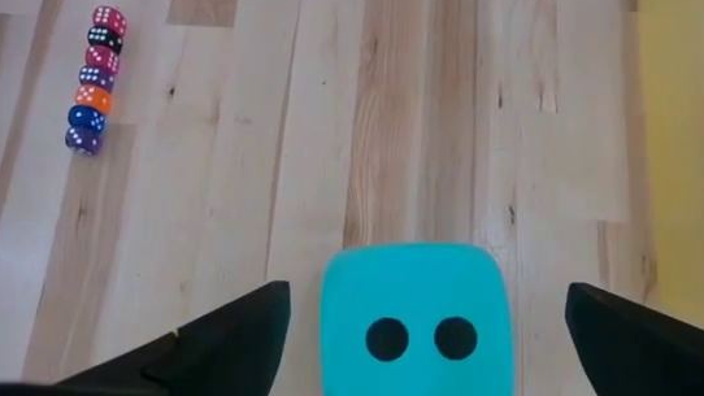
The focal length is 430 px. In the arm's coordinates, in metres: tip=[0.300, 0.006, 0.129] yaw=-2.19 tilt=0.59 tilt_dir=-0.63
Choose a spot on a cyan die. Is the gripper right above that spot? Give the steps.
Cyan die: pixel (417, 348)
Going straight down, the gripper lands at: (416, 307)
Error right in the image ≈ 0.000 m
Error up in the image ≈ -0.016 m
Image right, in the arm's axes = (cos(yaw), sin(yaw)) = (cos(-2.19), sin(-2.19)) = (-0.580, -0.814)
Image up, in the arm's axes = (-sin(yaw), cos(yaw)) = (0.814, -0.580)
Move = error right · image right + error up · image up = 0.000 · (-0.580, -0.814) + (-0.016) · (0.814, -0.580) = (-0.013, 0.009) m
Goal = tip + move = (0.300, 0.006) + (-0.013, 0.009) = (0.287, 0.015) m
Length of the move = √((-0.013)² + 0.009²) = 0.016 m
Lined up (within 0.02 m)? 0.016 < 0.02, so yes
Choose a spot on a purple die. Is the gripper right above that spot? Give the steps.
Purple die: pixel (94, 75)
Going straight down, the gripper lands at: (416, 307)
Error right in the image ≈ -0.198 m
Error up in the image ≈ 0.144 m
Image right, in the arm's axes = (cos(yaw), sin(yaw)) = (cos(-2.19), sin(-2.19)) = (-0.580, -0.814)
Image up, in the arm's axes = (-sin(yaw), cos(yaw)) = (0.814, -0.580)
Move = error right · image right + error up · image up = -0.198 · (-0.580, -0.814) + 0.144 · (0.814, -0.580) = (0.232, 0.078) m
Goal = tip + move = (0.300, 0.006) + (0.232, 0.078) = (0.532, 0.084) m
Length of the move = √(0.232² + 0.078²) = 0.245 m
Lined up (within 0.02 m)? 0.245 ≥ 0.02, so no
